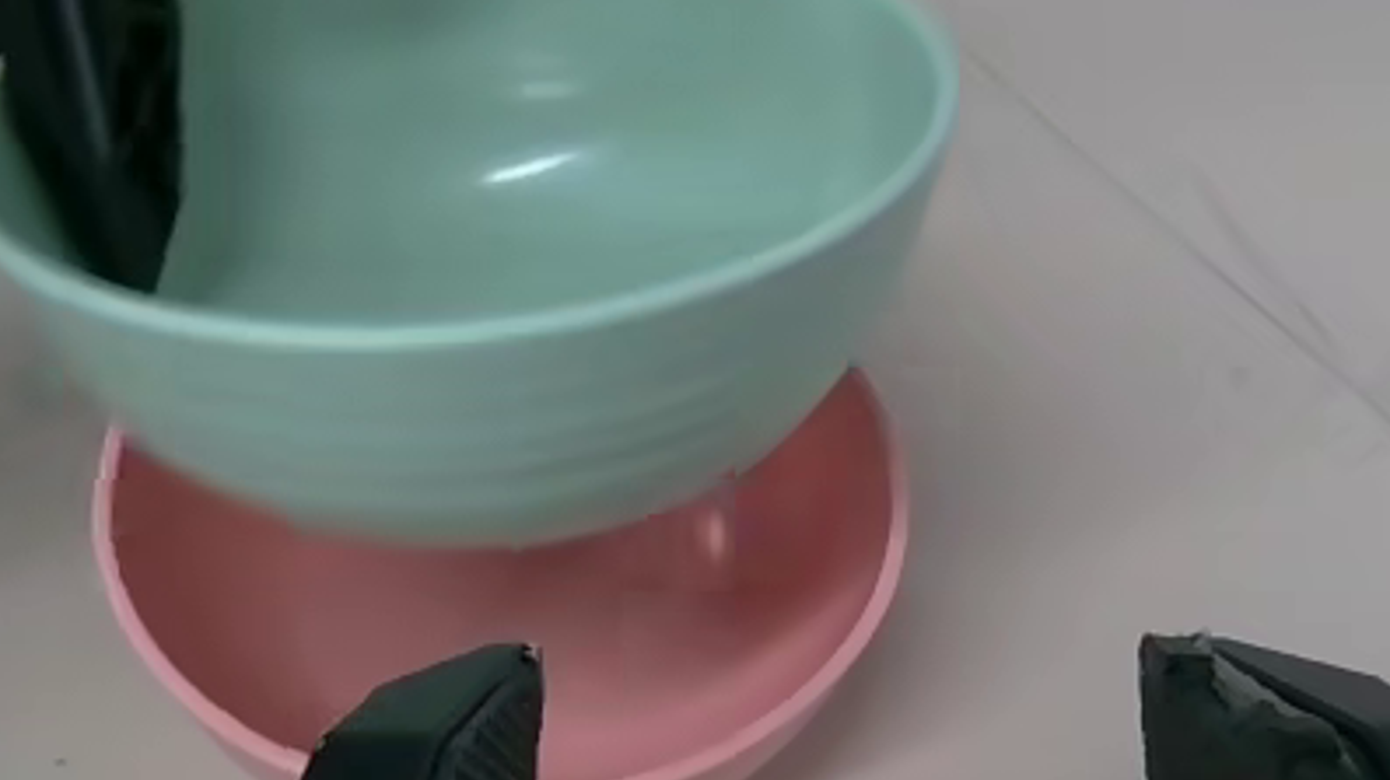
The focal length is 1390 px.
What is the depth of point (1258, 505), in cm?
32.8
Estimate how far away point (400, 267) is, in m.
0.232
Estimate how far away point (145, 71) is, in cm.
19.0
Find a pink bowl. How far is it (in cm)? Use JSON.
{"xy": [691, 631], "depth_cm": 26.6}
